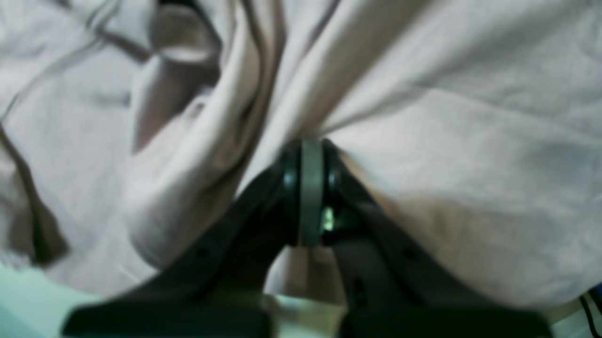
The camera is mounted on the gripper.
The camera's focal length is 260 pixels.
Operator: Pixel [365, 235] is how far from the camera? Use a full sentence.
Robot: Seen from the camera, pixel [365, 235] lies at a depth of 75 mm.
Operator: For this image, determine the depth of pixel [288, 194]. Use a full sentence.
Robot: The range from the camera to pixel [288, 194] is 94 mm.
Operator: Depth to pixel [482, 184], please. Use a full sentence.
Robot: Pixel [482, 184] sits 118 mm from the camera.
Operator: Which one is closer to the lens, pixel [425, 137] or pixel [26, 252], in this image? Use a full sentence.
Robot: Between pixel [425, 137] and pixel [26, 252], the lens is nearest to pixel [425, 137].
